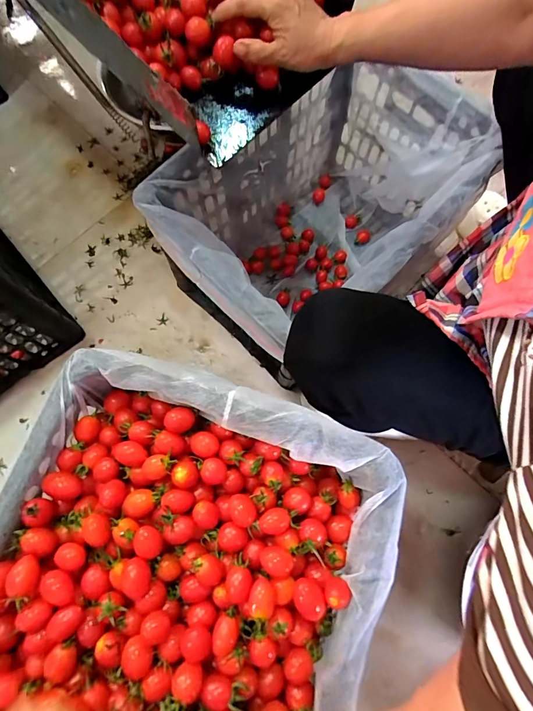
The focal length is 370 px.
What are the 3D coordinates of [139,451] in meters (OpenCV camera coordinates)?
(-0.122, 0.092, 0.358)

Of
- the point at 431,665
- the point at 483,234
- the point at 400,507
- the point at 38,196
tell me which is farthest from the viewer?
the point at 38,196

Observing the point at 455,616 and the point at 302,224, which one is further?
the point at 302,224

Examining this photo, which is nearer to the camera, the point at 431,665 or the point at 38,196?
the point at 431,665

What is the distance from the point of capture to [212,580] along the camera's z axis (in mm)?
328

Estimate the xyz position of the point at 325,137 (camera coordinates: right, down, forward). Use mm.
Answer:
(112, -415, 707)

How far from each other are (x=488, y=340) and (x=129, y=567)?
1.165 feet

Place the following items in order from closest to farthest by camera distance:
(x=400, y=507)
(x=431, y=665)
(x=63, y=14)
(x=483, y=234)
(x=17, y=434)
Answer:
(x=400, y=507), (x=63, y=14), (x=483, y=234), (x=431, y=665), (x=17, y=434)

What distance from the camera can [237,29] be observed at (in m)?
0.403

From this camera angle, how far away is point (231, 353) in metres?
0.733

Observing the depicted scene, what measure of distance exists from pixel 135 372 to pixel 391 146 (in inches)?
23.78

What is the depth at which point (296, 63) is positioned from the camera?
1.363 ft

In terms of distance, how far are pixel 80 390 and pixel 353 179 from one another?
66.1 centimetres

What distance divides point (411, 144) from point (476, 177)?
176 millimetres

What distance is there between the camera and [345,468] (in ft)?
1.120

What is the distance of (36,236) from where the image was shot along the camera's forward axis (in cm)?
78.2

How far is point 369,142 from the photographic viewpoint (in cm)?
69.8

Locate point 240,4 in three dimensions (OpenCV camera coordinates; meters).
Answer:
(-0.027, -0.364, 0.386)

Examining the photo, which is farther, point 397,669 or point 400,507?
point 397,669

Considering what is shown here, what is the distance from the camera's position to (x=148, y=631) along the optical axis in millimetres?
307

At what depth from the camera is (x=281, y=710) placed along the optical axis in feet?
1.038

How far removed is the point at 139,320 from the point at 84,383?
0.402m

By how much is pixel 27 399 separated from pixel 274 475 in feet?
1.882
